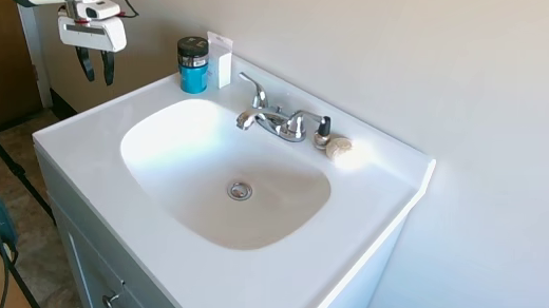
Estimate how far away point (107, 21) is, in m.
0.944
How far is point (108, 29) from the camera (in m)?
0.940
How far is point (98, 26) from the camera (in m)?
0.960
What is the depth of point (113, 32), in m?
0.950
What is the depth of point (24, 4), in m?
0.856
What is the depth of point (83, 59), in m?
1.053
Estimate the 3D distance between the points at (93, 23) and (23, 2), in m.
0.152
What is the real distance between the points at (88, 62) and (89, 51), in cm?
2.9
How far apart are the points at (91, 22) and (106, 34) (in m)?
0.042
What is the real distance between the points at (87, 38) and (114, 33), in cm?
9.3
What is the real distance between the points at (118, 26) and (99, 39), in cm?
5.7
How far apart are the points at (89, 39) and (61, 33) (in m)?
0.101
